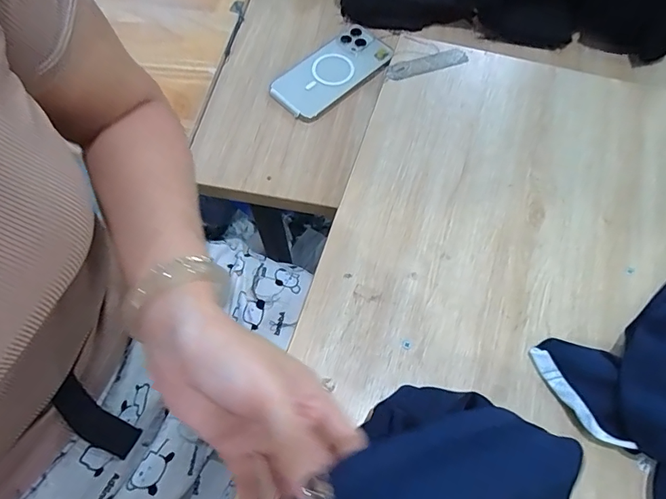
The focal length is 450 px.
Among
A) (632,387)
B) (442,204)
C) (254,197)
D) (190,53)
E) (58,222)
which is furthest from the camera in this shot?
(190,53)

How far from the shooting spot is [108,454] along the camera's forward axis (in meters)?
0.339

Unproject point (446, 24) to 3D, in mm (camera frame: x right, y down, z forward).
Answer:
(154, -306, 614)

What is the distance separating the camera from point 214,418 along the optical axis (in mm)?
260

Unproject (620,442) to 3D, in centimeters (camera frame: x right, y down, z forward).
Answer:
(21.9, 14.7, 34.5)

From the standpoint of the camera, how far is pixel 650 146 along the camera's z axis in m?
0.481

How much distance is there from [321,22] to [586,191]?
0.397m

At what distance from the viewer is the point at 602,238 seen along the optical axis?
0.442 meters

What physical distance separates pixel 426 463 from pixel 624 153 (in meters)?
0.406

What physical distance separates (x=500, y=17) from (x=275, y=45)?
296 millimetres

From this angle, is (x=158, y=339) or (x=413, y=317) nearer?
(x=158, y=339)

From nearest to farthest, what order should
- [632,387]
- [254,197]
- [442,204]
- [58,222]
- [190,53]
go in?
1. [58,222]
2. [632,387]
3. [442,204]
4. [254,197]
5. [190,53]

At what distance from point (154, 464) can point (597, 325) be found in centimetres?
39.6

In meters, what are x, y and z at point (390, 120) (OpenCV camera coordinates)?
(0.064, -0.145, 0.507)

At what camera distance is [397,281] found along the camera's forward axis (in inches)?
16.72

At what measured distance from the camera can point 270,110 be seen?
55.8cm

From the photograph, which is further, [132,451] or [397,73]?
[397,73]

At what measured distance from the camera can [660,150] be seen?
47.9 centimetres

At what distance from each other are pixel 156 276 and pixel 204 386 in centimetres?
7.6

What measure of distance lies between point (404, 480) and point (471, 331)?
0.193 m

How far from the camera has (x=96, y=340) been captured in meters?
0.348

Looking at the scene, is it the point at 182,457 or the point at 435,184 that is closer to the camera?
the point at 182,457

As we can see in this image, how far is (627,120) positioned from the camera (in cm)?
48.9
